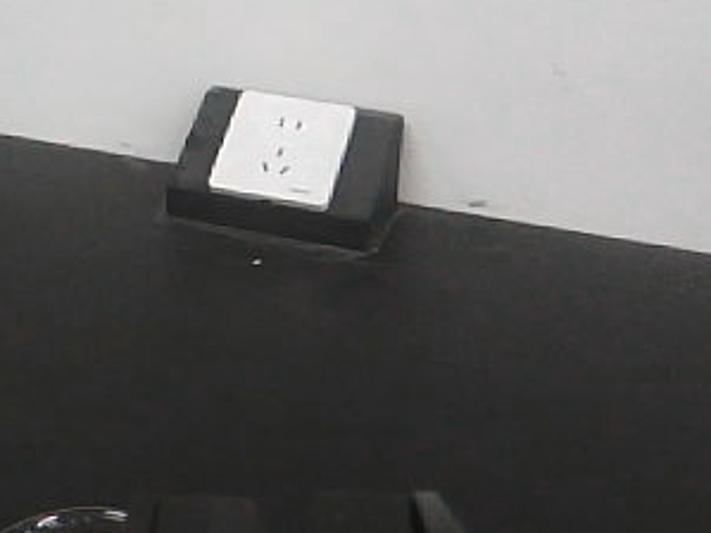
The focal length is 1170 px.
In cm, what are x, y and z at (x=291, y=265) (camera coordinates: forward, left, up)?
(76.2, 4.2, 0.1)

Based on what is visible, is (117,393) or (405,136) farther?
(405,136)

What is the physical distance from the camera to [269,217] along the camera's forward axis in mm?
796

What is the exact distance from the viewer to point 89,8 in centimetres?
86.4

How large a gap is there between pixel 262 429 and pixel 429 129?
0.318 meters

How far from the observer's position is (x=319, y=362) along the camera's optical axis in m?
0.661

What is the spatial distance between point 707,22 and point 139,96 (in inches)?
16.02

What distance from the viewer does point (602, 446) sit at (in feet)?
2.007

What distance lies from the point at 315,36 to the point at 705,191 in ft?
0.942

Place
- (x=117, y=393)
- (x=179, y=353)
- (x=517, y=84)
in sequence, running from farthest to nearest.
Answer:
1. (x=517, y=84)
2. (x=179, y=353)
3. (x=117, y=393)

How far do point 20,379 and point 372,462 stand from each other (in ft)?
0.639

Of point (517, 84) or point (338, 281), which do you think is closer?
point (338, 281)

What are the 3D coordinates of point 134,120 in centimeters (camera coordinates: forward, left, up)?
(89.6, 17.0, 11.3)

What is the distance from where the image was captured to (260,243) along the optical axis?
78.7cm

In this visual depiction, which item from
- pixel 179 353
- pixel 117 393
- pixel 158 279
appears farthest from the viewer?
pixel 158 279

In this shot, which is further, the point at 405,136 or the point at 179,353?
the point at 405,136

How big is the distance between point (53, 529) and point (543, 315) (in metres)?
0.413

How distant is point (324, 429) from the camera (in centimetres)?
60.4

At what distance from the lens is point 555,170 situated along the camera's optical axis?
83.1 centimetres

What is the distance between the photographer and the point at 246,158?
2.657ft

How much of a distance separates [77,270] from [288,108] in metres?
0.199

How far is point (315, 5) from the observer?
82.1cm

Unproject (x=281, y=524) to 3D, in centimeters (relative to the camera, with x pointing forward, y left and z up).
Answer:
(53.8, 3.4, -11.9)
